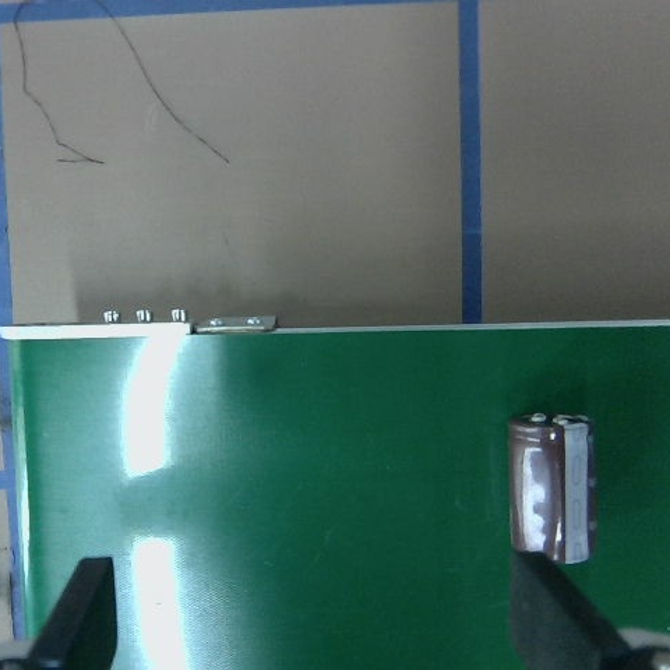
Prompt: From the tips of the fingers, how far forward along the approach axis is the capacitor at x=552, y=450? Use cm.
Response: The fingertips would draw even with the capacitor at x=552, y=450 after a forward move of 8.9 cm.

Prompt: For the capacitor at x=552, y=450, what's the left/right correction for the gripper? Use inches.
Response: The off-center distance of the capacitor at x=552, y=450 from the gripper centerline is 4.0 in right.

